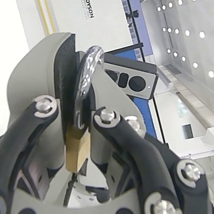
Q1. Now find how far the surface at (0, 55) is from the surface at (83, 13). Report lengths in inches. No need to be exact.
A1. 106

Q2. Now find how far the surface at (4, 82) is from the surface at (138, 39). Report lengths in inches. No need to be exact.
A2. 109

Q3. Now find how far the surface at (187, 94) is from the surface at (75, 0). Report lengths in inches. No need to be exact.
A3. 234

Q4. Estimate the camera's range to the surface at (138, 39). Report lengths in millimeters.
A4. 3062

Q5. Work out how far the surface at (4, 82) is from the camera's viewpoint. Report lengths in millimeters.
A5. 505

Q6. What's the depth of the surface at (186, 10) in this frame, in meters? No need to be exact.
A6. 7.84

